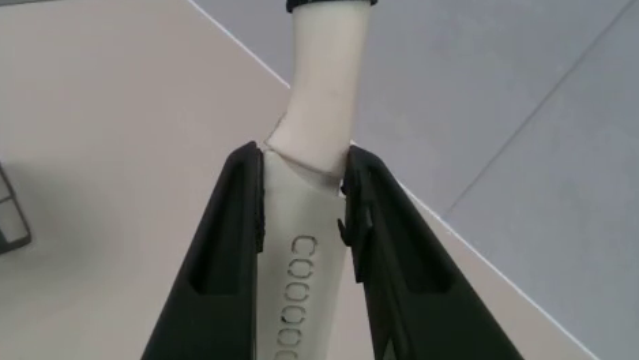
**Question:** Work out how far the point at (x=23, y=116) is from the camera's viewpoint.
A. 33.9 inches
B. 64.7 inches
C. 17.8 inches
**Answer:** C. 17.8 inches

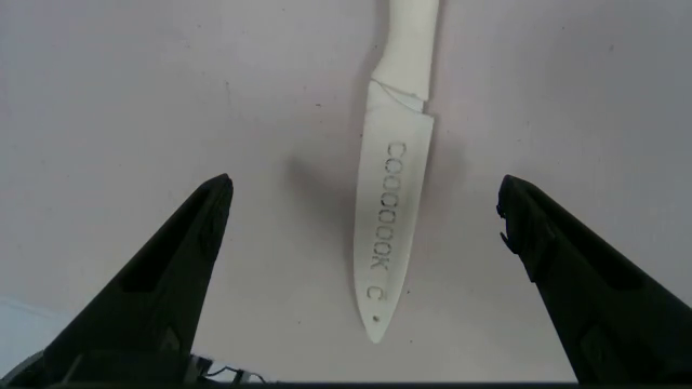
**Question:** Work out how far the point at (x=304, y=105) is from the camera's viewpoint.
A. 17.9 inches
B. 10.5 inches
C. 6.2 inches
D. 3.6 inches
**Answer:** C. 6.2 inches

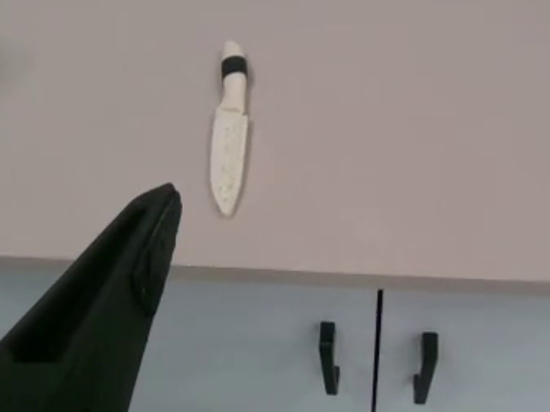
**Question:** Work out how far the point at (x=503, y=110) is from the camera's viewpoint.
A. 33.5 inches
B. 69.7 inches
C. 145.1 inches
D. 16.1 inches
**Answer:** D. 16.1 inches

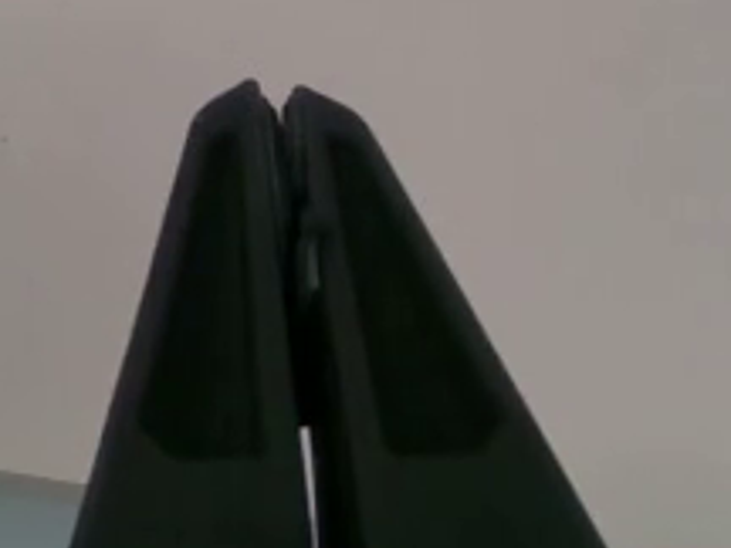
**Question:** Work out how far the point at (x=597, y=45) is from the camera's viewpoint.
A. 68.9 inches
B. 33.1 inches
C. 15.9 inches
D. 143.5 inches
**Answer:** C. 15.9 inches

